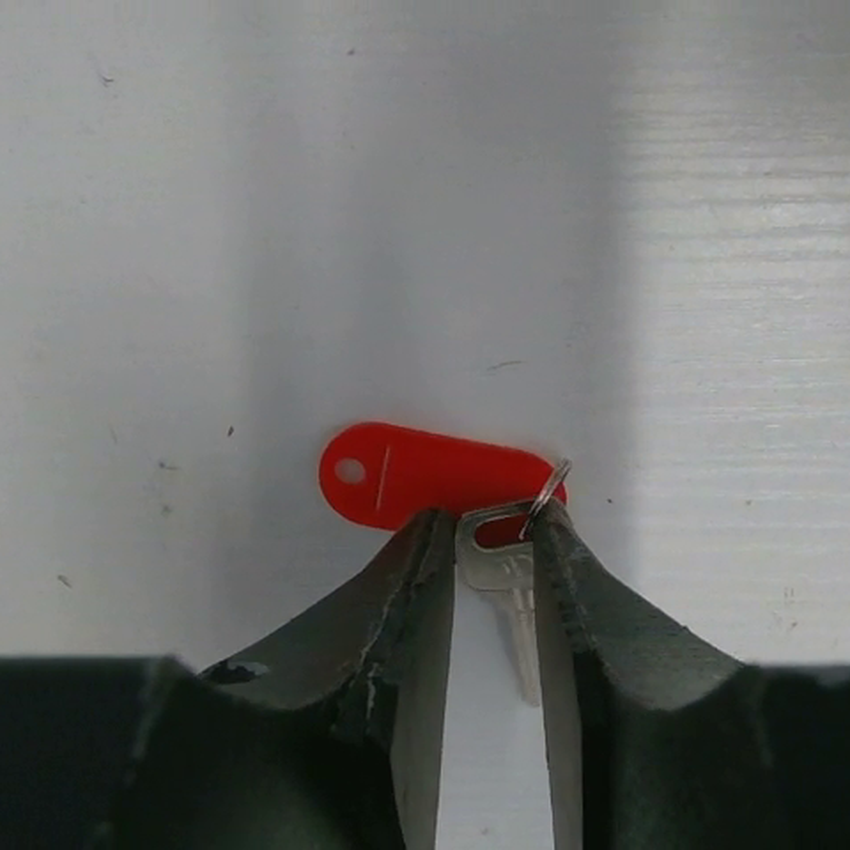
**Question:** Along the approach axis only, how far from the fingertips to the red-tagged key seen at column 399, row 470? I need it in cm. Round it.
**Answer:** About 1 centimeter, forward only.

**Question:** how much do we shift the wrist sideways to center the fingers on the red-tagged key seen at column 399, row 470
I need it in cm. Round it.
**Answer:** For the red-tagged key seen at column 399, row 470: 2 centimeters left.

